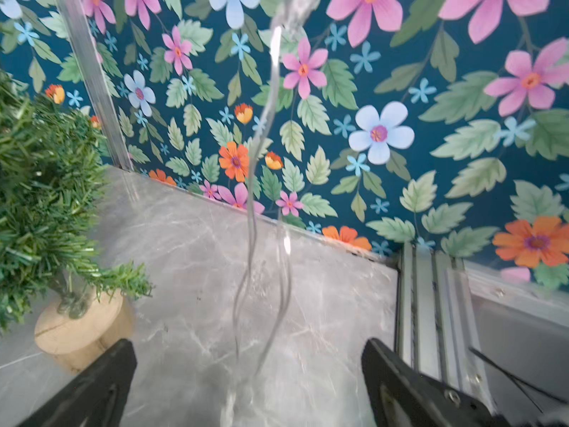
<question>Not the pixel distance, the real one: how far is point 216,191 from point 179,361? Measure in meters.</question>
<answer>approx. 0.369 m</answer>
<question>Tell me the distance between the camera and point 372,142. Measure in meters.</question>
<answer>approx. 0.402 m</answer>
<question>What's the length of the vector from point 58,96 to point 372,142? Measure in meters.</question>
<answer>approx. 0.639 m</answer>
<question>What distance is there between point 123,199 and point 217,288? Measure in meters.</question>
<answer>approx. 0.318 m</answer>
<question>Estimate the distance from the camera to point 217,288. Measure in meters.</question>
<answer>approx. 0.357 m</answer>
<question>Give the depth of point 216,191 relative to the camera. Measure in meters.</question>
<answer>approx. 0.569 m</answer>
<question>Tell me how far into the scene point 58,96 sits, measured from the camera. Measure in meters.</question>
<answer>approx. 0.453 m</answer>
